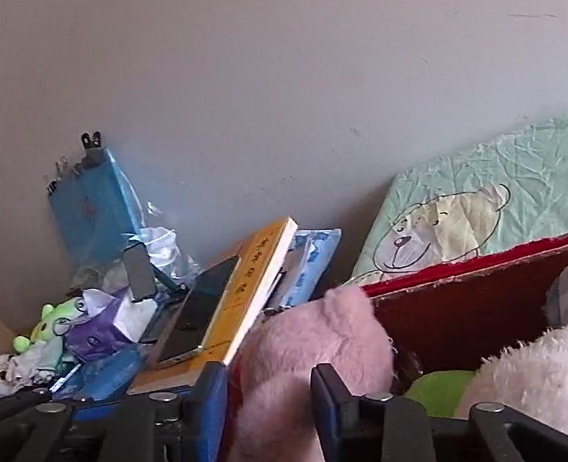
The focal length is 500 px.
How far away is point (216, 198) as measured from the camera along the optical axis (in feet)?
2.746

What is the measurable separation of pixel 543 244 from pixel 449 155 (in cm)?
45.1

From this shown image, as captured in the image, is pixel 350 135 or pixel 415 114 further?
pixel 350 135

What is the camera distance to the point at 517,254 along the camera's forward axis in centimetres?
21.1

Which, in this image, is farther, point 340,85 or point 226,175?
point 226,175

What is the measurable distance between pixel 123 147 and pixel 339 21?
1.466 feet

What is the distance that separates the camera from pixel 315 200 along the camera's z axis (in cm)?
76.6

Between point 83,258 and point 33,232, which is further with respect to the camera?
point 33,232

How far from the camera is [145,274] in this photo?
2.492 ft

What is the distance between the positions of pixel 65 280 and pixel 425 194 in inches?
37.04

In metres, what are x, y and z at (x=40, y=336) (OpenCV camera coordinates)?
(-0.472, 0.203, 0.901)

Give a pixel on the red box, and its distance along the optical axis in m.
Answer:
(506, 257), 0.214 m

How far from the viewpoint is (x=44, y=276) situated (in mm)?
1226

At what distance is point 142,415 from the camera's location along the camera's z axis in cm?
8.7

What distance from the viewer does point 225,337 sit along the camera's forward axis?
1.699 feet

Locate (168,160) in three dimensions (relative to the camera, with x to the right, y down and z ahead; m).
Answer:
(-0.191, -0.118, 0.829)

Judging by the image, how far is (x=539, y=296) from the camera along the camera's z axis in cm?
21.0

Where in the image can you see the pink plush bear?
(302, 371)

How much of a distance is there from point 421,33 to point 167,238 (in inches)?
20.66
